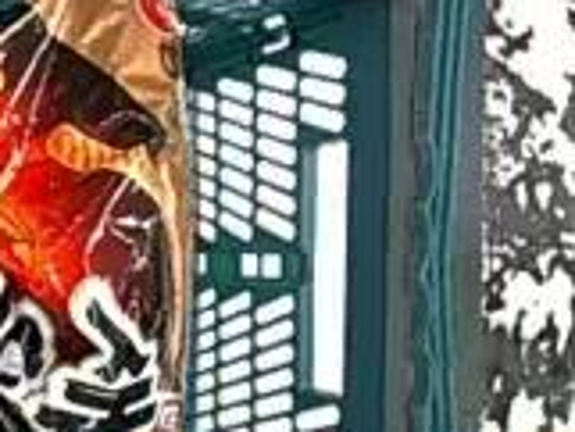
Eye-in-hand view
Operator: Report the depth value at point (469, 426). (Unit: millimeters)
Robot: 1602 mm
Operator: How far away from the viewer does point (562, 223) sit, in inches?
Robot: 71.3 in
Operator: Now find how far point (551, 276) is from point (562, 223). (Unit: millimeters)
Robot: 125 mm
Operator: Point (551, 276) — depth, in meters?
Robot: 1.785 m
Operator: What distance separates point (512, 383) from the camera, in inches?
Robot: 66.6 in
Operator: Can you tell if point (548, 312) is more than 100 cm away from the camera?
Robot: Yes
